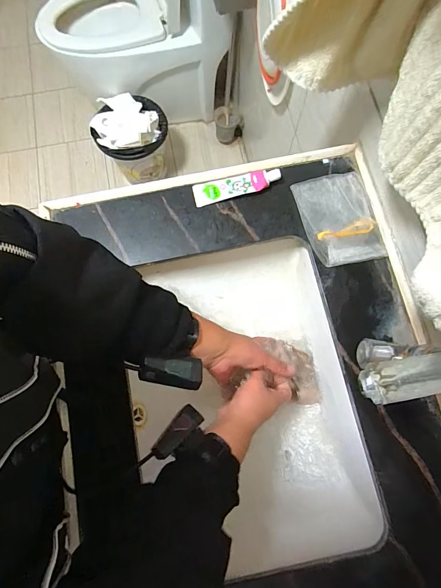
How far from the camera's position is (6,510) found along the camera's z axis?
280 mm

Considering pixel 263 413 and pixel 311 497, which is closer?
pixel 263 413

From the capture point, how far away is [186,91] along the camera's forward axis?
130.8cm

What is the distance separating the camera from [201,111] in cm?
140.7

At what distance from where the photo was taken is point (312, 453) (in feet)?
1.789

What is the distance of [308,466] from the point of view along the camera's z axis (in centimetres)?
53.7

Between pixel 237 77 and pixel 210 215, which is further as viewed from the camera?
pixel 237 77

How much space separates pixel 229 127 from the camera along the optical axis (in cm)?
135.0

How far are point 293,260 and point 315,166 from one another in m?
0.155

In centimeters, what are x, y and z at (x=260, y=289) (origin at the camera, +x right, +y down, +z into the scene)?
(7.2, -0.8, 58.5)

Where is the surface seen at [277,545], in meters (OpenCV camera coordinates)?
(0.081, 0.357, 0.469)

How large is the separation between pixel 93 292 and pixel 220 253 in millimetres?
275

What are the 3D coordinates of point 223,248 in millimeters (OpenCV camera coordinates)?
(4, -70, 506)

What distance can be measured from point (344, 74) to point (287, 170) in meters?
0.151

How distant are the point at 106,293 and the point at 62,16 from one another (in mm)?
1367

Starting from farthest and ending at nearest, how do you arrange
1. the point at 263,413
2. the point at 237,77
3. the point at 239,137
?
1. the point at 239,137
2. the point at 237,77
3. the point at 263,413

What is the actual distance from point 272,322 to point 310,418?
0.176 m

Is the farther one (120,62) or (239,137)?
(239,137)

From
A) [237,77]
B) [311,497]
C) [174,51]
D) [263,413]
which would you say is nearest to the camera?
[263,413]

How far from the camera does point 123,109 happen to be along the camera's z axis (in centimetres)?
119.4

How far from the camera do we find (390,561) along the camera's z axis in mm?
413

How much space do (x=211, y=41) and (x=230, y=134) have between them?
0.333 metres

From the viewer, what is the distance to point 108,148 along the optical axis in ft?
3.699
